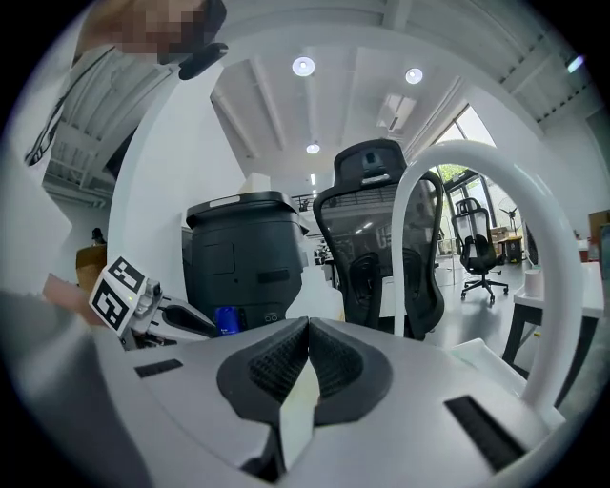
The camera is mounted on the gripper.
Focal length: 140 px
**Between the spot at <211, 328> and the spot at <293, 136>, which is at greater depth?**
The spot at <293, 136> is further away.

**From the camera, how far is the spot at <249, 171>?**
Approximately 587.7 cm.

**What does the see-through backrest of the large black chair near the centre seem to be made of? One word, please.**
Mesh

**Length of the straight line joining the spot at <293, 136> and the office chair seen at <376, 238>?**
Approximately 642.4 cm.

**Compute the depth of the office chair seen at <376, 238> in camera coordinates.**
Estimated at 54.3 cm.

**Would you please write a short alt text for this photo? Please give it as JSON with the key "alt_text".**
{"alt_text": "Fisheye view over a gripper's dark jaws, looking into a bright white room with ceiling lights"}

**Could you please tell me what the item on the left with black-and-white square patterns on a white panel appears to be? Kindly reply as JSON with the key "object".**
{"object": "a panel with fiducial markers"}

